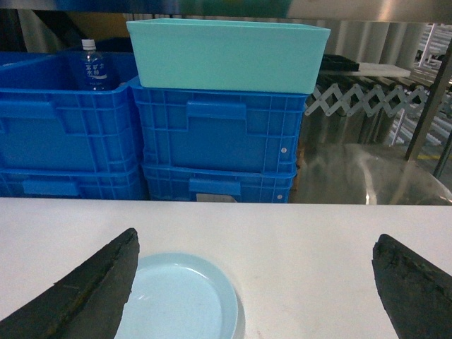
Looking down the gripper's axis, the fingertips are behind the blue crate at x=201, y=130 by 41.7 cm.
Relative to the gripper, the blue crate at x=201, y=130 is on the left.
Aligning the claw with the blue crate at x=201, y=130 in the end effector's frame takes 7.1 cm left and 11.9 cm down.
